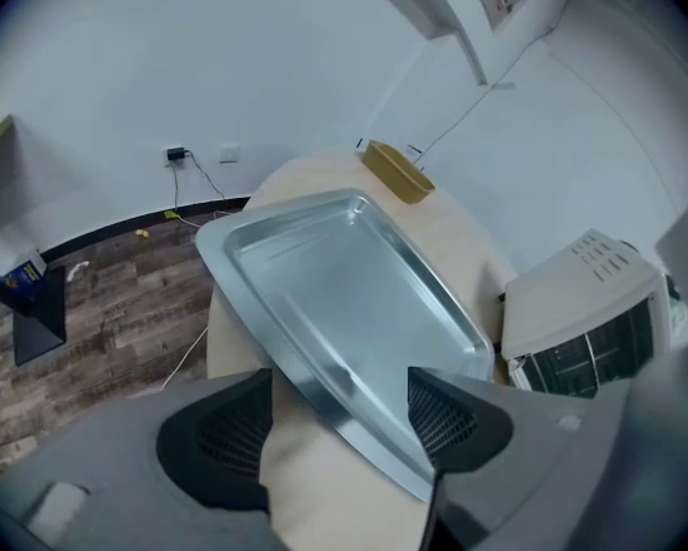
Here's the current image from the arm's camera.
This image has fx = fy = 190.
### Work out how far the tray near (x=340, y=287) is from point (x=402, y=386).
Estimated: 0.109 metres.

### please estimate depth for the tray near (x=340, y=287)
Somewhere near 0.178 metres.

### Estimate how far from the lens point (x=270, y=257) is.
0.157 metres, roughly.

### how far away is point (x=516, y=338) from the camera in this shot
Roughly 0.216 metres.

### please estimate depth for point (x=402, y=386)
Roughly 0.154 metres.

### What depth does the camera see point (x=285, y=242) at?
About 0.172 metres.

### distance from camera to point (x=368, y=282)?
That's 0.198 metres.

